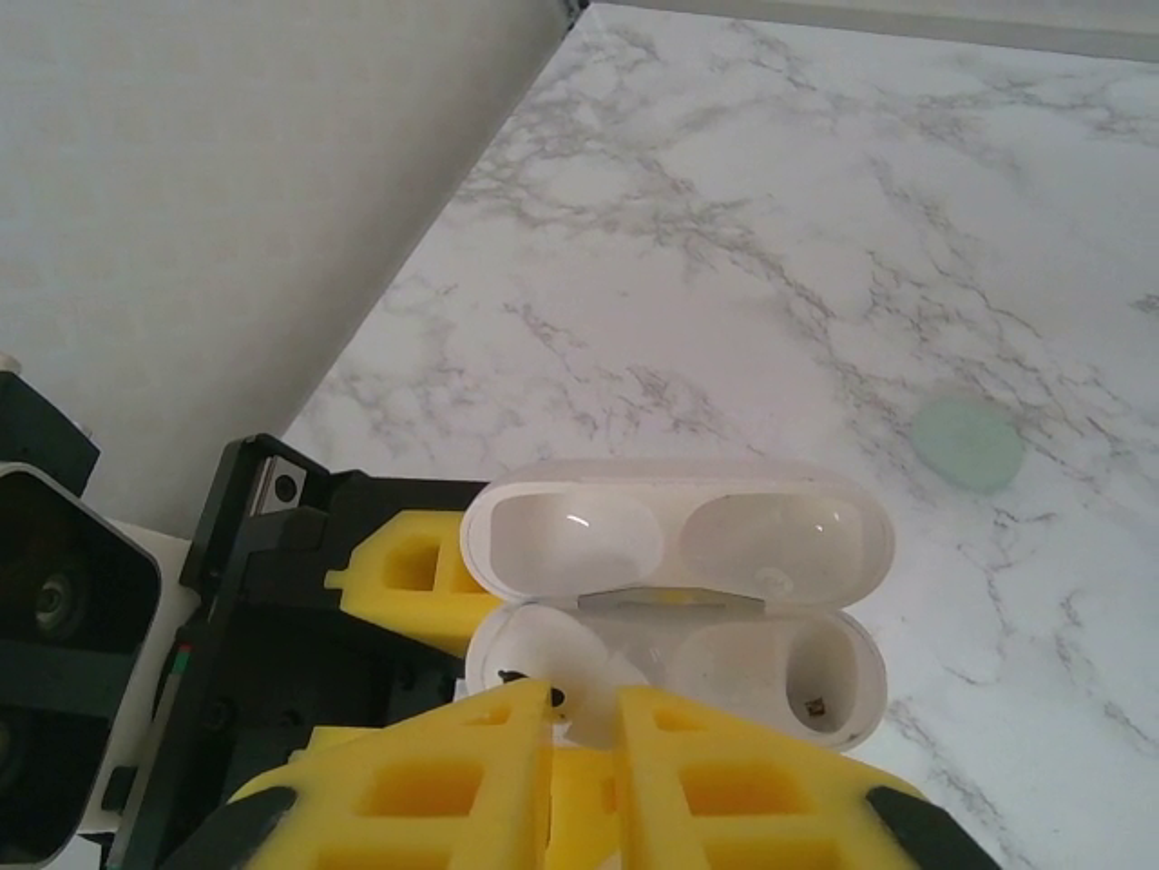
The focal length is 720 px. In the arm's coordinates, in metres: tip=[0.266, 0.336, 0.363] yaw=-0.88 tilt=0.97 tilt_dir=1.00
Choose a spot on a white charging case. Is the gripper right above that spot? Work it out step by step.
White charging case: at (698, 580)
Spot straight below the gripper: (602, 716)
Offset right in the image ≈ 0.015 m
Offset up in the image ≈ 0.018 m
Image right, in the arm's axes = (cos(yaw), sin(yaw)) = (cos(-0.88), sin(-0.88)) = (0.637, -0.771)
Image up, in the arm's axes = (-sin(yaw), cos(yaw)) = (0.771, 0.637)
Move = offset right · image right + offset up · image up = 0.015 · (0.637, -0.771) + 0.018 · (0.771, 0.637) = (0.023, 0.000) m
Target = tip + move = (0.266, 0.336) + (0.023, 0.000) = (0.289, 0.336) m
Length of the move = √(0.023² + 0.000²) = 0.023 m
Lined up (within 0.02 m)? 0.023 ≥ 0.02, so no
